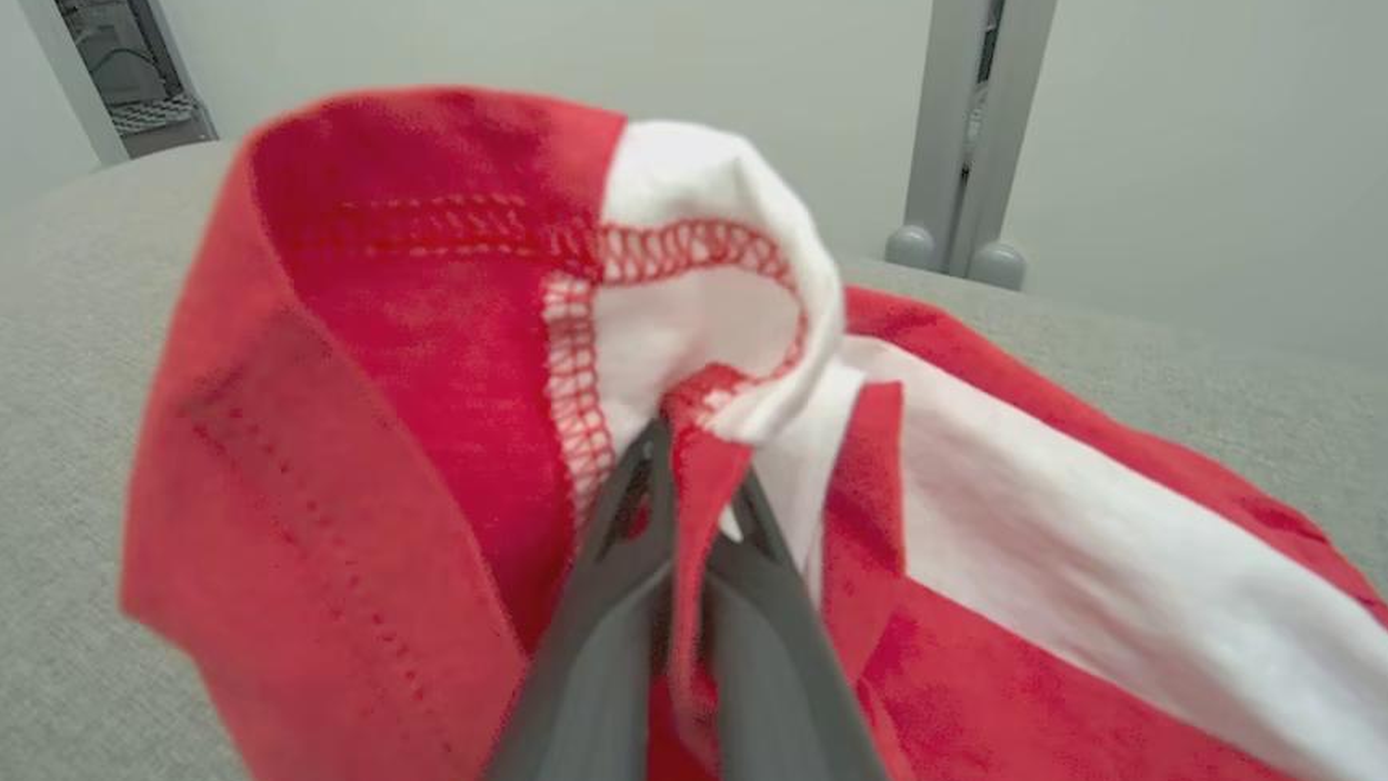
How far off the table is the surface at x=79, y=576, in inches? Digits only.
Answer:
0.0
